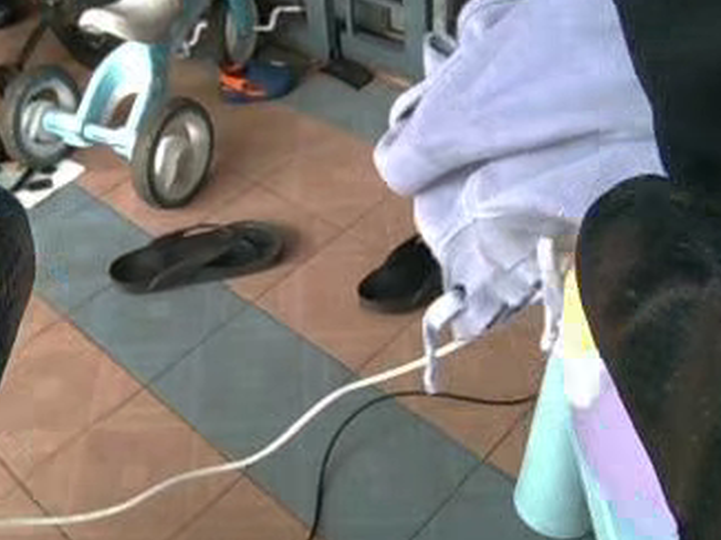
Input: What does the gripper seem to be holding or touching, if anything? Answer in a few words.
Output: A pale lavender cloth garment
Input: I want to know how far the surface at (120, 158) is from the camera. No need to be exact.
Output: Approx. 1384 mm.
Input: Along the viewing direction, how far away is the surface at (675, 5)? No need to be exact.
Output: Approx. 302 mm.
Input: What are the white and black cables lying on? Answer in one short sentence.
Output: The cables are lying on the tiled floor.
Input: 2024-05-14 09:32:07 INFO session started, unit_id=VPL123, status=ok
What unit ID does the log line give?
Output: The unit ID in the log line is VPL123.
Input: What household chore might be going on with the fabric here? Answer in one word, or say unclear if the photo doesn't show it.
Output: Unclear
Input: The lavender garment located at (514, 127) or the surface at (657, 180): which one is nearer the camera?
Output: The surface at (657, 180).
